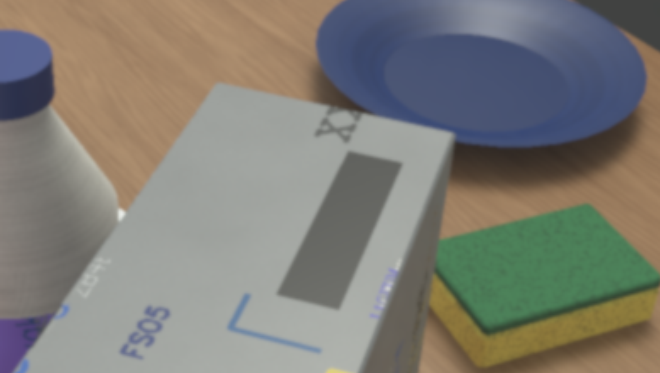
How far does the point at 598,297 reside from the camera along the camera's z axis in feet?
1.81

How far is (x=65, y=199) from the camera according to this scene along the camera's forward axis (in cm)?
38.6

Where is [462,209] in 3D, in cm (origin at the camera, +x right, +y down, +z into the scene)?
(6.5, 1.1, 63.6)

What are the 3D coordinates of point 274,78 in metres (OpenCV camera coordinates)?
(-0.031, -0.060, 0.722)

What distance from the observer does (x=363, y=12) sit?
756mm

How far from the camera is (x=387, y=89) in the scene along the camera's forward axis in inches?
28.07

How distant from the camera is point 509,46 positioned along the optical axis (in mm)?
761

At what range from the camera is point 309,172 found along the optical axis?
0.32 metres

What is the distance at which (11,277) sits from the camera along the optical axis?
0.38 m

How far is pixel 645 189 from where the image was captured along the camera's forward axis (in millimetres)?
661

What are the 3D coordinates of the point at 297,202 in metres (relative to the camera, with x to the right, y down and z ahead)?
(-0.008, 0.004, 0.304)

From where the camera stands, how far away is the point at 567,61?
74.6 centimetres
